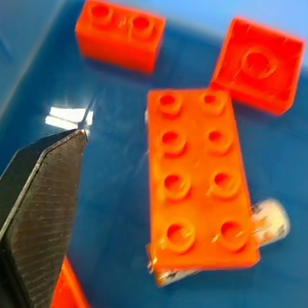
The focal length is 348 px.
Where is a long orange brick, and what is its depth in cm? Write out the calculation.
Position in the image: (198, 182)
Edges: (187, 89), (206, 269)
Apparent size = sqrt((206 - 187)^2 + (269 - 89)^2) = 181 px
Real size: about 6.4 cm
Depth = focal length * real size / apparent size = 348 * 6.4 / 181 = 12.3 cm
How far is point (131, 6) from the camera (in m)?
0.173
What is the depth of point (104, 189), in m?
0.139
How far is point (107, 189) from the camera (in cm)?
13.9
